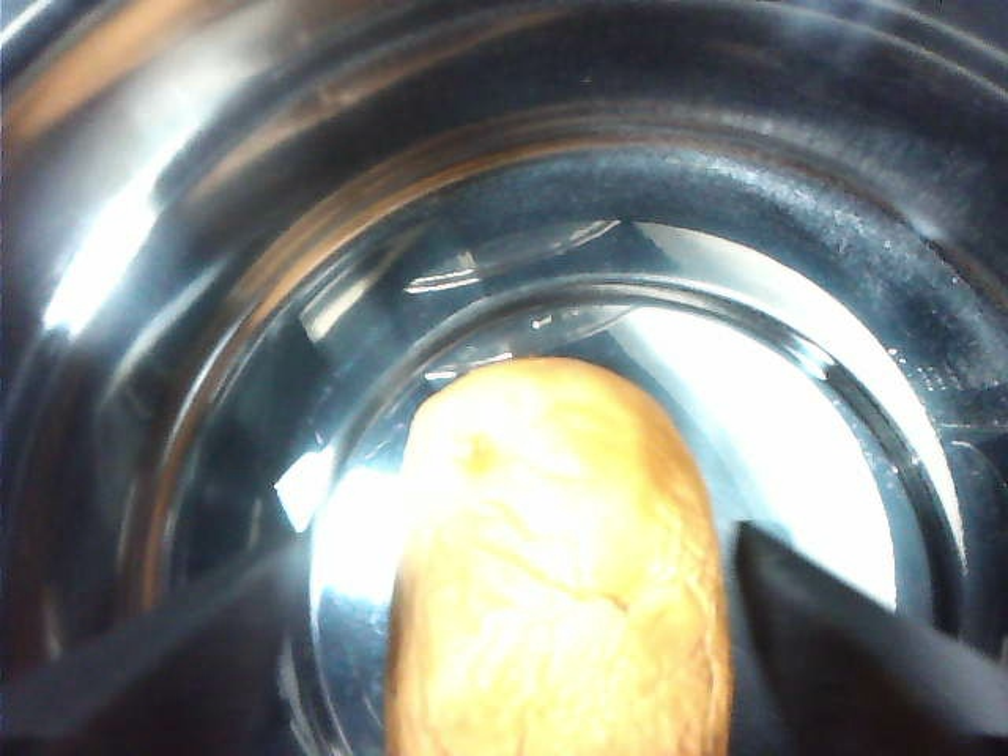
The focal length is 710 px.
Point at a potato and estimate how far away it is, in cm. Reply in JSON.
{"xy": [561, 621], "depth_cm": 8.8}
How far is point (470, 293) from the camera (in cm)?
14.9
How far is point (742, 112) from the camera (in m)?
0.12
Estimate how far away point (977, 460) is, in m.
0.13
